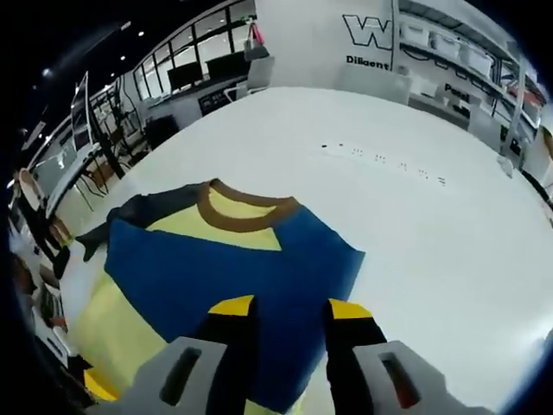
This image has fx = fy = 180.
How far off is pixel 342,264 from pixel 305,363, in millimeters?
approx 94mm
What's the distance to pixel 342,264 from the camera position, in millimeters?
159mm, roughly.
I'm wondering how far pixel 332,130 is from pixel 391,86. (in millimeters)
Somewhere around 783mm.
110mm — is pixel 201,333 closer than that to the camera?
Yes.
